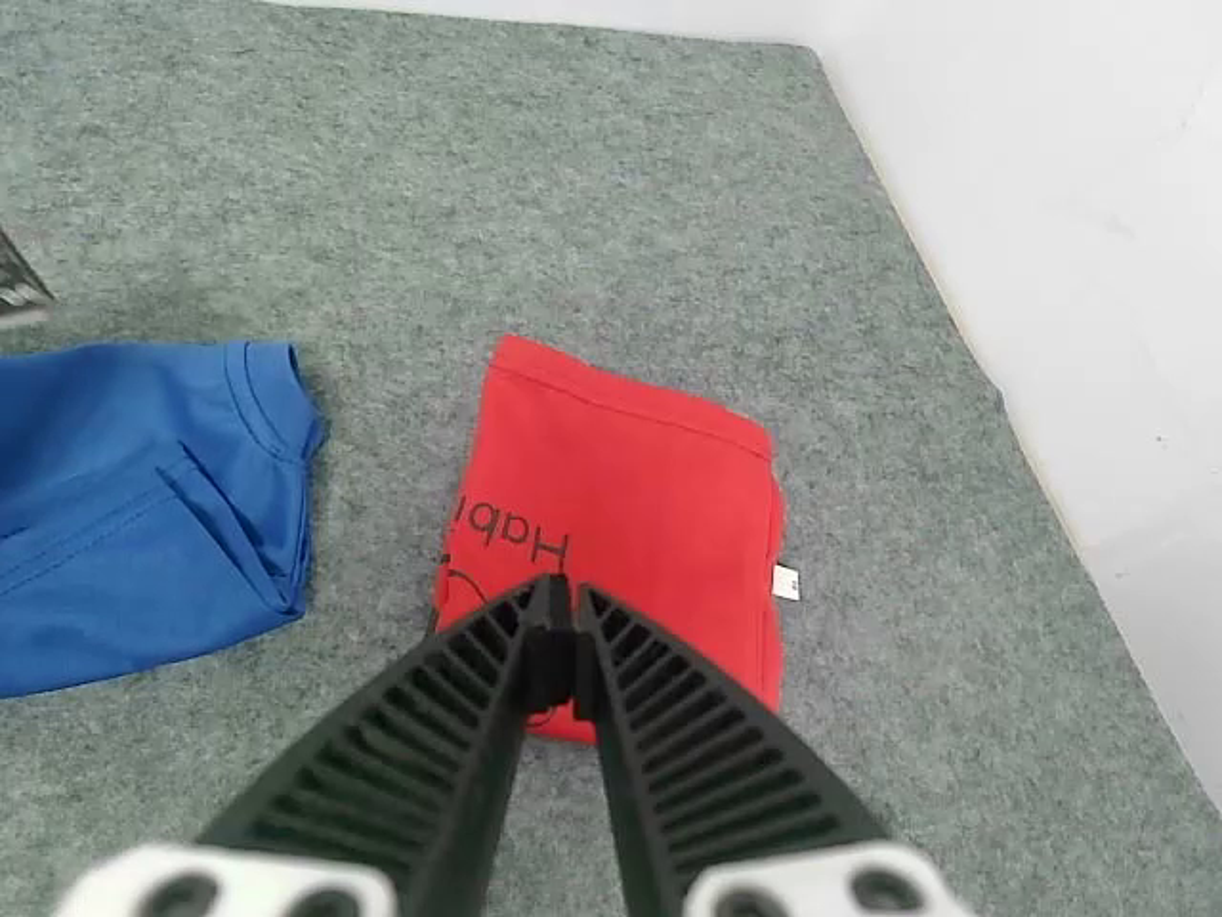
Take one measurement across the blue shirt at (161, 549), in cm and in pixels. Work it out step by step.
Physical span ≈ 12.3 cm
Edges: (161, 344), (161, 661)
Span in the image = 661 - 344 = 317 px
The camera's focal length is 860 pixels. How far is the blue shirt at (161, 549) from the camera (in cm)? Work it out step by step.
Depth = focal length * physical span / span in the image = 860 * 12.3 / 317 = 33.4 cm
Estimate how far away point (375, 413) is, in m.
0.386
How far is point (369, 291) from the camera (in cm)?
41.2
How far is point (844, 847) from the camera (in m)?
0.081
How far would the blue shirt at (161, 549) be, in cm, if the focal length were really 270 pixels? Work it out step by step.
Depth = focal length * physical span / span in the image = 270 * 12.3 / 317 = 10.5 cm
